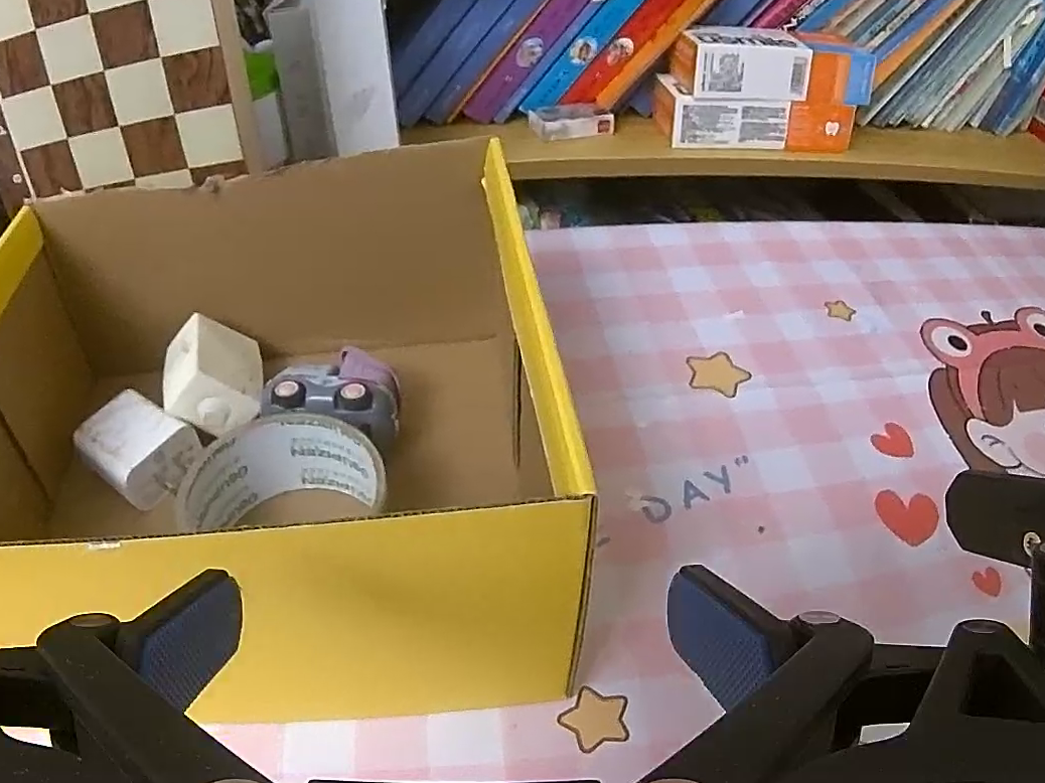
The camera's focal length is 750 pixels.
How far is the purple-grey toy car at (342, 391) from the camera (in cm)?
33.9
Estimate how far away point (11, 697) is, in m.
0.08
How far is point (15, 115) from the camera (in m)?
0.32
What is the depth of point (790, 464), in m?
0.33
